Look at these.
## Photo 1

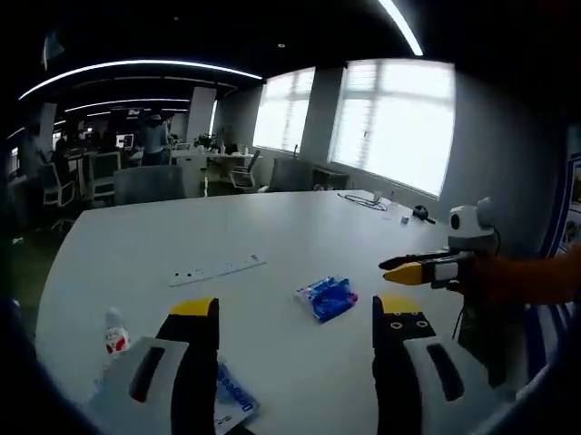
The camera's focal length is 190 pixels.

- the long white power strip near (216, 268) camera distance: 460 mm
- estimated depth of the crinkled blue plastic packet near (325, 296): 414 mm
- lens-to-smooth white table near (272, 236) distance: 690 mm
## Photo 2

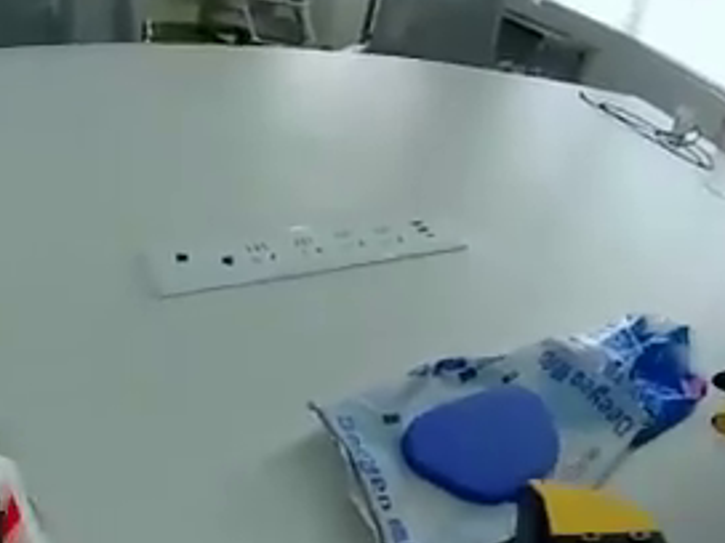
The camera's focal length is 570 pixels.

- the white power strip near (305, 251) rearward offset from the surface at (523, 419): 108 mm
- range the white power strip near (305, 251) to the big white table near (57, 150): 263 mm
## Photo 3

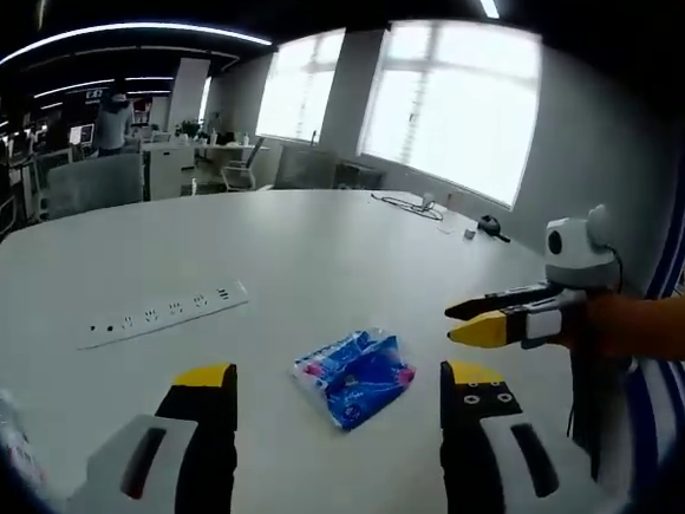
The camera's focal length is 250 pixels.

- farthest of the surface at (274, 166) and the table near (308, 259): The surface at (274, 166)
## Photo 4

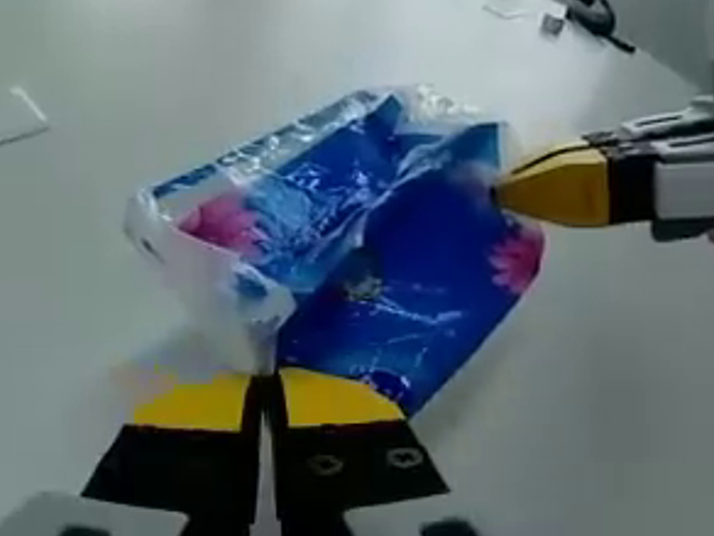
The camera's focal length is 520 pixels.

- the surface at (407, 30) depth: 606 mm
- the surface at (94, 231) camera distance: 225 mm
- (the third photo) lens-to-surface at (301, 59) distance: 2923 mm
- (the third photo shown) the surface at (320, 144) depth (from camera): 2950 mm
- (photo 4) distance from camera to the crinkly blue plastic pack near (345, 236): 151 mm
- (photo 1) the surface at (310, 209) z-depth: 1040 mm
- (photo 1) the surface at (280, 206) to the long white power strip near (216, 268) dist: 605 mm
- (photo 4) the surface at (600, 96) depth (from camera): 705 mm
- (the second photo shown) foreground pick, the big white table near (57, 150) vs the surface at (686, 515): The surface at (686, 515)
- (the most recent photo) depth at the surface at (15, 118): 253 mm
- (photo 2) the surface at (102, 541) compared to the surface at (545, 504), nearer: The surface at (545, 504)
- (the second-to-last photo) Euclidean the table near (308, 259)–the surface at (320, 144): 2819 mm
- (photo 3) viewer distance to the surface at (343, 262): 557 mm
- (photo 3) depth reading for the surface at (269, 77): 3449 mm
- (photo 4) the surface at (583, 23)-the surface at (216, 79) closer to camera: The surface at (216, 79)
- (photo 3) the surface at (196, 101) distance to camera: 3965 mm
